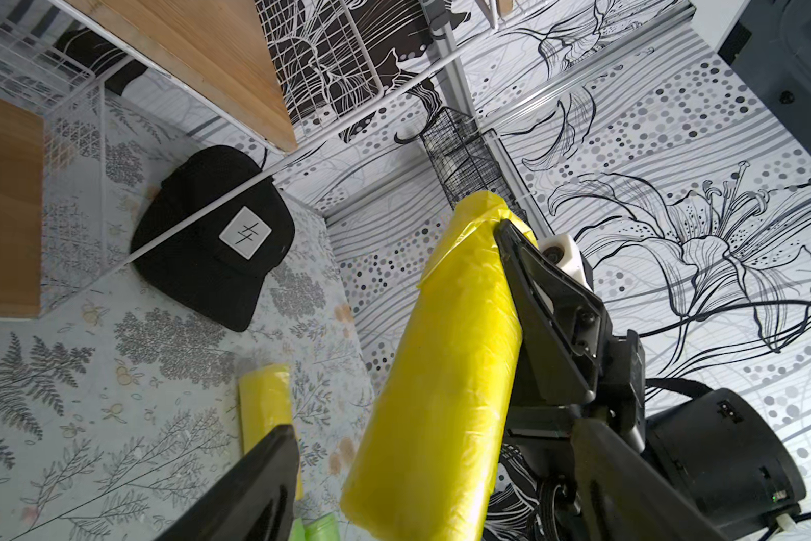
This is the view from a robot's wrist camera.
<question>so is the black cap located at column 212, row 235 left of the tool tip or what
(Y/N)</question>
<answer>Y</answer>
<question>how far ahead of the gripper tips is the black cap located at column 212, row 235 along its axis</question>
<answer>About 31.5 centimetres, forward only.</answer>
